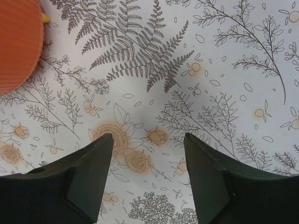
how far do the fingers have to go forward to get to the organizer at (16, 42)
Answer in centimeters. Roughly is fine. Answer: 6 centimeters.
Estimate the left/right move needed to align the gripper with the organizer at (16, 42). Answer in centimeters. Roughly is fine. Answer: My estimate is 11 centimeters to the left.
